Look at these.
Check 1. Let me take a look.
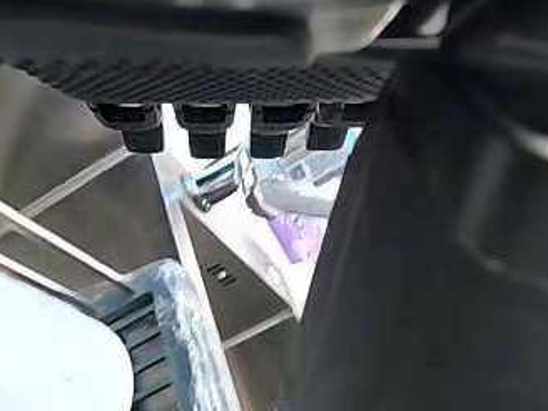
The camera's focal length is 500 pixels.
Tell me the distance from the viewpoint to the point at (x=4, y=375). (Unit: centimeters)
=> 14.6 cm.
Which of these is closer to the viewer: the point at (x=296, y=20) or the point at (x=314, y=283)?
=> The point at (x=296, y=20).
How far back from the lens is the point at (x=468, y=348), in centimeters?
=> 5.0 cm.
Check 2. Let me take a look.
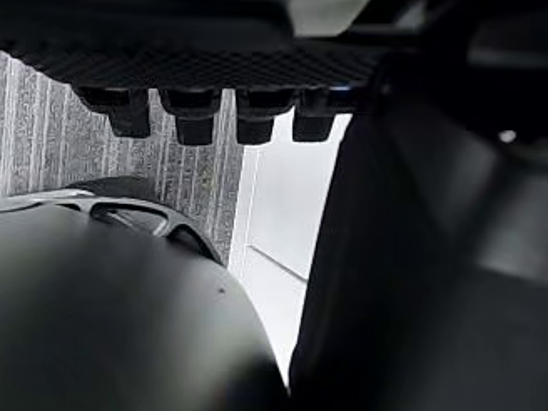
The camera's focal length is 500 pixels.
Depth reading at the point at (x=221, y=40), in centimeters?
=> 5.8 cm.
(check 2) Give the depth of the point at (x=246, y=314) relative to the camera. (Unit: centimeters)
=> 9.2 cm.
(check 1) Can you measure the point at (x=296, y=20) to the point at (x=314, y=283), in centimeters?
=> 3.7 cm.
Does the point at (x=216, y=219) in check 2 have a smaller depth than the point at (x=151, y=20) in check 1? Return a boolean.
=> False
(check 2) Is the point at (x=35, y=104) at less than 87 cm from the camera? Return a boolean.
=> True
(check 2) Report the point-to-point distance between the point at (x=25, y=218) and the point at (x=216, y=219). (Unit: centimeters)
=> 52.9 cm.
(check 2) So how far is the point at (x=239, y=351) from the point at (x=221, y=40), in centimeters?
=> 4.5 cm.
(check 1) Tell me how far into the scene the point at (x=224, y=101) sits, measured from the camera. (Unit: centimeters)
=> 8.1 cm.
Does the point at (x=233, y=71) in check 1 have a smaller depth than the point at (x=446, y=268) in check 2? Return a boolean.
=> False
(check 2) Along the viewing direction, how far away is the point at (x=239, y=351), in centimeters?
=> 7.5 cm.
